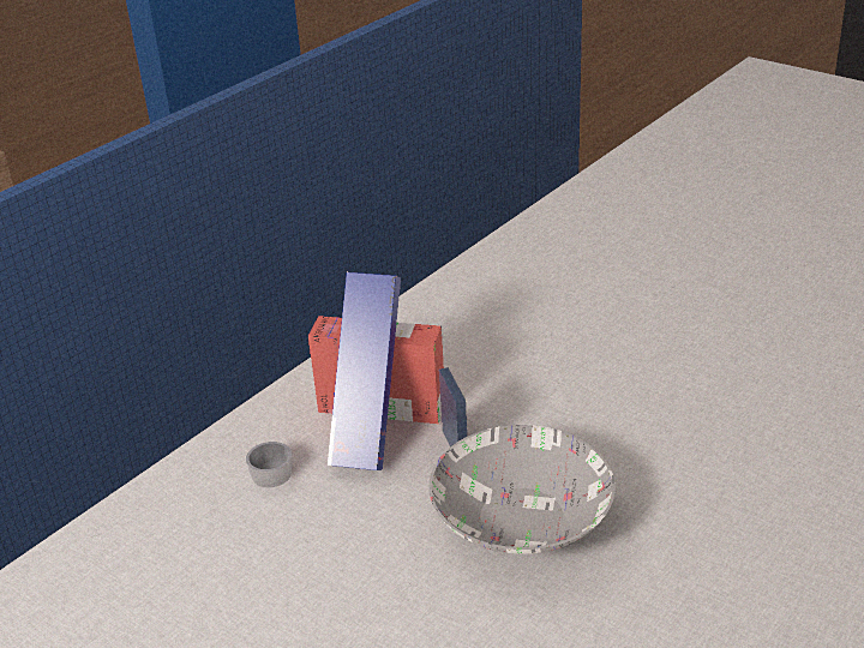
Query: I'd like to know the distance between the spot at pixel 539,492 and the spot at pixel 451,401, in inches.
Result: 4
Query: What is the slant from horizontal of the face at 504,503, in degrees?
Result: 0
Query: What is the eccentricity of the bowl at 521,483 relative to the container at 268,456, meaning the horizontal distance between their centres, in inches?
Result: 9
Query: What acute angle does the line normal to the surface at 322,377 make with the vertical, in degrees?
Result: 90
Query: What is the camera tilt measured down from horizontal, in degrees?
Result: 34
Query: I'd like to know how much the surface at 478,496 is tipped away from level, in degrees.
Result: 34
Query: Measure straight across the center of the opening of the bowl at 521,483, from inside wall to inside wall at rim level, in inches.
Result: 6
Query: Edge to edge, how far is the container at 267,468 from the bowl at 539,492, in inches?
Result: 5
